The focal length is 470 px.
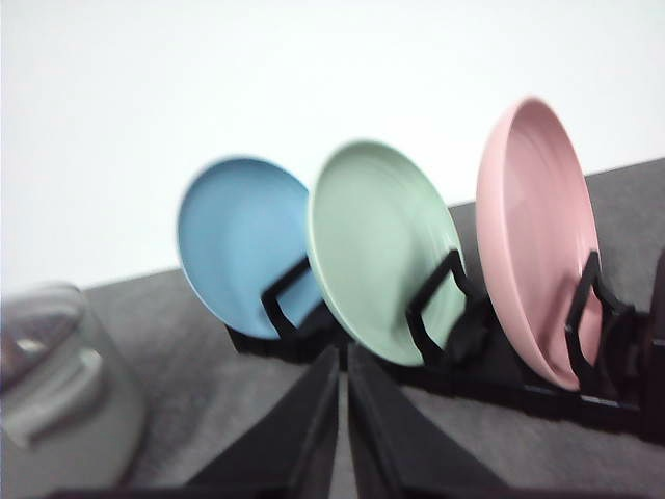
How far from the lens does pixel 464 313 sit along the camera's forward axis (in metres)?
0.43

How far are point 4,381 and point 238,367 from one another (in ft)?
0.73

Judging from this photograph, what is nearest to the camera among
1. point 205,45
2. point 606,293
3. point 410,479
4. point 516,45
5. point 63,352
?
point 410,479

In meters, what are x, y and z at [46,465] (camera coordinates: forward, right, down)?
(0.314, -0.198, 0.145)

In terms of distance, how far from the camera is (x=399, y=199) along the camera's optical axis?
1.531ft

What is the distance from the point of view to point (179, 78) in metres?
0.71

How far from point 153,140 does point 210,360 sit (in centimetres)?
40.5

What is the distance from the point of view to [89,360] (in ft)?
1.15

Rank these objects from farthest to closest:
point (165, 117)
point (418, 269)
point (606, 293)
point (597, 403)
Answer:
point (165, 117) → point (418, 269) → point (606, 293) → point (597, 403)

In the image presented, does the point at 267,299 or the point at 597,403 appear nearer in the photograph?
the point at 597,403

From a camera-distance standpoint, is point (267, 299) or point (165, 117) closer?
point (267, 299)

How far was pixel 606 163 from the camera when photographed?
0.68 m

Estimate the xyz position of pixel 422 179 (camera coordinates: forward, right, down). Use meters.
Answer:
(0.471, 0.081, -0.069)

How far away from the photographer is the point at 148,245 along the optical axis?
835 mm

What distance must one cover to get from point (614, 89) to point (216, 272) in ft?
1.87

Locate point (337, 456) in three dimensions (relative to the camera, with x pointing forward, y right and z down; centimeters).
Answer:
(35.6, -0.3, 15.7)

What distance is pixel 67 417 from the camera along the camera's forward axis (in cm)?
31.5

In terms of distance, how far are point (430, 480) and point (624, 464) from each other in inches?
11.36

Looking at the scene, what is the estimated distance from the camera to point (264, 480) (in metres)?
0.07

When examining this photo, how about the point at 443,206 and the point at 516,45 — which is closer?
the point at 443,206

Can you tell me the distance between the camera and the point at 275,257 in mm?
535

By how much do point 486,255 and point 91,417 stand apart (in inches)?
11.49

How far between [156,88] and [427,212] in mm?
487
